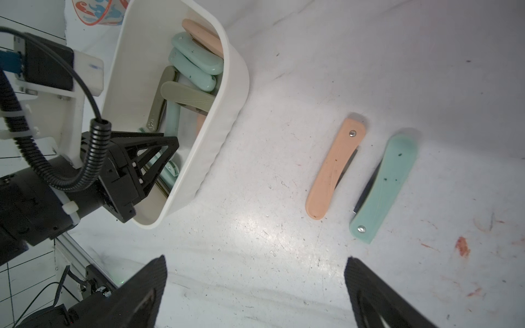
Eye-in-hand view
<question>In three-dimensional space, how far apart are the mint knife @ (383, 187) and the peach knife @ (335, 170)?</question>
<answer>approximately 4.1 cm</answer>
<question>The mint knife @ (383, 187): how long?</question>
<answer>approximately 9.6 cm</answer>
